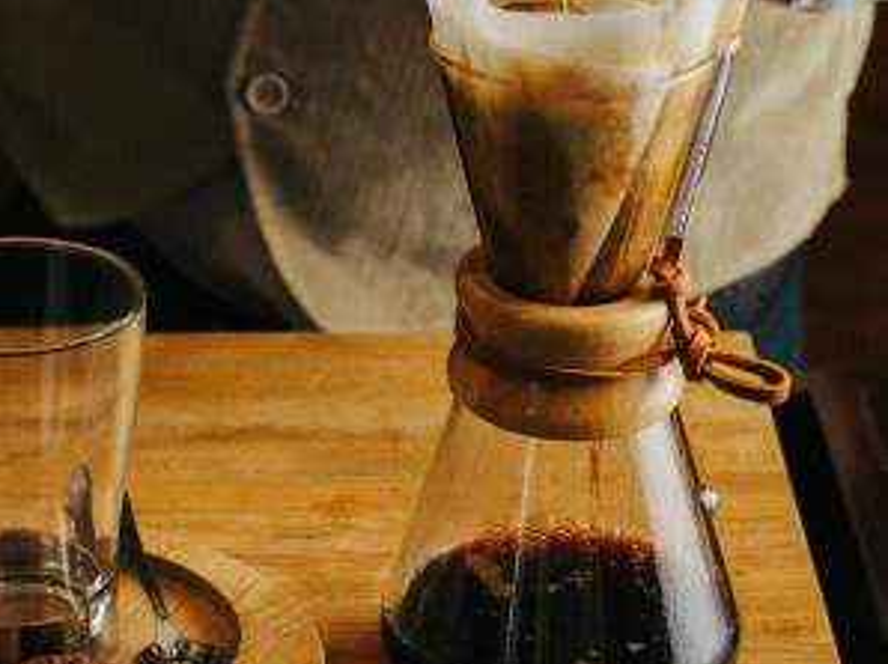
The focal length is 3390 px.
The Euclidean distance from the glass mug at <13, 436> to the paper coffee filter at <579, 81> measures 203 millimetres.
